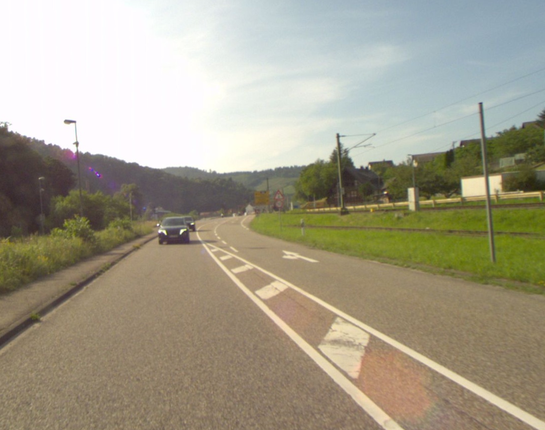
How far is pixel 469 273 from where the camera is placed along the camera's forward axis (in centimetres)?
1133

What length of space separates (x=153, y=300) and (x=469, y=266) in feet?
24.8

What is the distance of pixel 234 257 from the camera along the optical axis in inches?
722

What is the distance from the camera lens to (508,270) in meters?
10.5

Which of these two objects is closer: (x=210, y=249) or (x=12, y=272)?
(x=12, y=272)

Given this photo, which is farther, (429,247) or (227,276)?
(429,247)

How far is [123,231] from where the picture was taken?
3210 cm

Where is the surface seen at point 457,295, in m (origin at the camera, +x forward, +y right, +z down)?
(9.84, 3.36, 1.56)

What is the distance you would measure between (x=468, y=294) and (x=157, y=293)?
6276 millimetres

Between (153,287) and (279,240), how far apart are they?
59.8 ft

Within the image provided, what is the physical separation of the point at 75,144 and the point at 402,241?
1934 centimetres

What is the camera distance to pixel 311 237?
26319 mm

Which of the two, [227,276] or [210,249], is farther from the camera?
[210,249]

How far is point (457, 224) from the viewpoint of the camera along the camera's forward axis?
1043 inches

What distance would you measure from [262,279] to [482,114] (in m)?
6.23

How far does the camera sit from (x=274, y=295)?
9902 millimetres

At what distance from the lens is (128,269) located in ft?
47.4

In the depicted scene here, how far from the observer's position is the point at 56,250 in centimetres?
1481

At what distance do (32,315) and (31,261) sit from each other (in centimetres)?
516

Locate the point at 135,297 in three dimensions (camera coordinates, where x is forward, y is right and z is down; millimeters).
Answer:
(9310, -2999, 1778)

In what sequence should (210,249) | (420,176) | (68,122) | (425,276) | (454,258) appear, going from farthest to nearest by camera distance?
1. (420,176)
2. (68,122)
3. (210,249)
4. (454,258)
5. (425,276)

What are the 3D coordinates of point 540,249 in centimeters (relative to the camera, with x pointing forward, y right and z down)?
(1385, 666, 93)

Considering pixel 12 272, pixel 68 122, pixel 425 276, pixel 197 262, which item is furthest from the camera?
pixel 68 122
